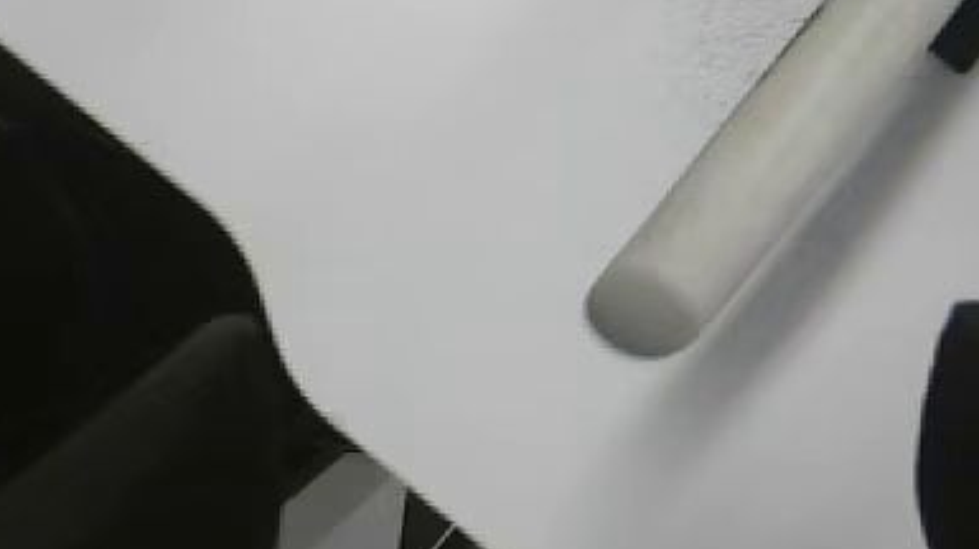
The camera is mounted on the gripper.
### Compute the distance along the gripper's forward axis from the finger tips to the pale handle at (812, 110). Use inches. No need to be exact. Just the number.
3

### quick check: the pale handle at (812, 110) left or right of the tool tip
right

